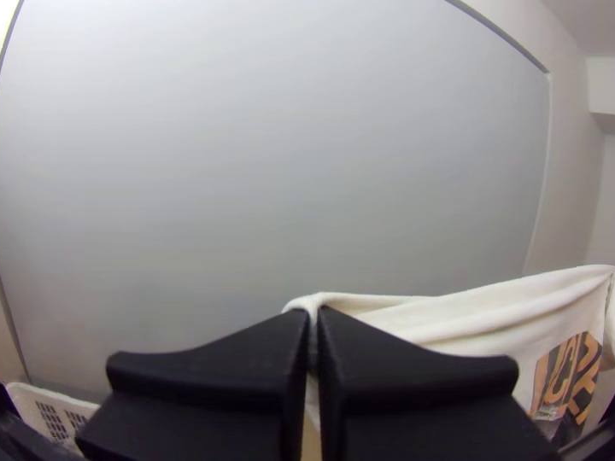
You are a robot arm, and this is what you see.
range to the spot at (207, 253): 24 inches
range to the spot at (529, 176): 28 inches
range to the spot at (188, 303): 25 inches
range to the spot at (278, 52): 21 inches
